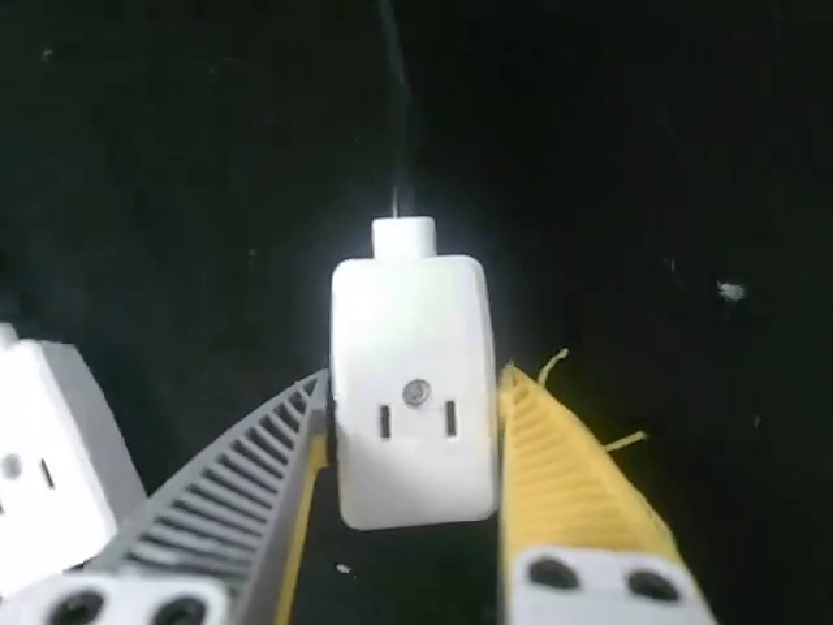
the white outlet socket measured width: 3.2 cm
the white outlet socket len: 6.1 cm
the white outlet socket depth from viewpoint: 11.9 cm
